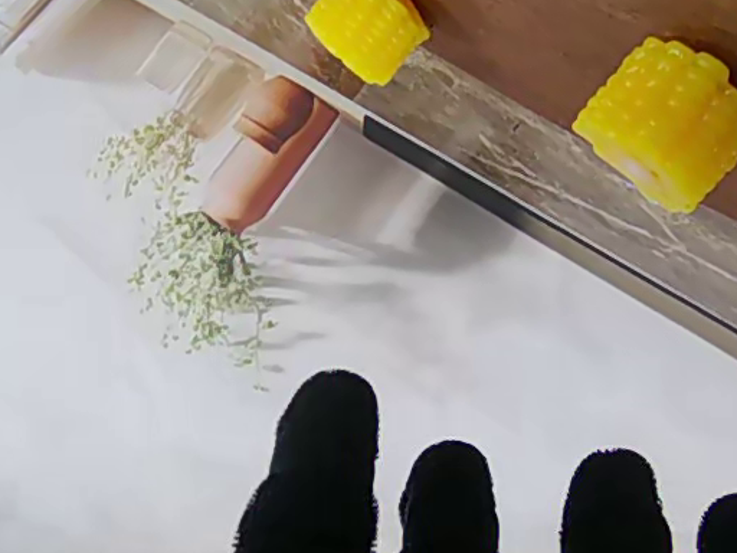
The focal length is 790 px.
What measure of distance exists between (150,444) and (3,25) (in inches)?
22.83

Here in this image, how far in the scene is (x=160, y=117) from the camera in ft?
2.797

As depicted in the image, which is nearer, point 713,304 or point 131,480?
point 713,304

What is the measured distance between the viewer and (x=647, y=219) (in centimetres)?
43.3

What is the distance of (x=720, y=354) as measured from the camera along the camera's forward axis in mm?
583

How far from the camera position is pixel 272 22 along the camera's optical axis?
2.027 feet

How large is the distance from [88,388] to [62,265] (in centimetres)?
14.4

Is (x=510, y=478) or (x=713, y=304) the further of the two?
(x=510, y=478)

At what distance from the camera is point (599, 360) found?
2.010 ft

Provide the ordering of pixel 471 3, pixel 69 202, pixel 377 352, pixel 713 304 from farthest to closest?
pixel 69 202 > pixel 377 352 > pixel 713 304 > pixel 471 3

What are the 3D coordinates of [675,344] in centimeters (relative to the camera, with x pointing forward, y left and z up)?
(59.6, -23.7, -5.3)

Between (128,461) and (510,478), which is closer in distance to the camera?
(510,478)

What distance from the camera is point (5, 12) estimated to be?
98.9 centimetres

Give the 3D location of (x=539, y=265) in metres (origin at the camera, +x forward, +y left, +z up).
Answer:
(0.658, -0.144, 0.009)

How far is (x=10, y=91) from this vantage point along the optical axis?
3.114 ft

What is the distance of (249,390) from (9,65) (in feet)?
1.773

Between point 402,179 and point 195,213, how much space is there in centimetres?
21.4

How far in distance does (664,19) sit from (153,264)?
633mm

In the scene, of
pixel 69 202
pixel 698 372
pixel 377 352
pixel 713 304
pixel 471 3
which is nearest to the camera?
pixel 471 3

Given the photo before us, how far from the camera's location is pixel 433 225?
706 millimetres

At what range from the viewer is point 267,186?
774mm

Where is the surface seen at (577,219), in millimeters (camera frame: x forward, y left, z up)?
(523, -140, 37)

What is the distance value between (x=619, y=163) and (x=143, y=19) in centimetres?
78.0
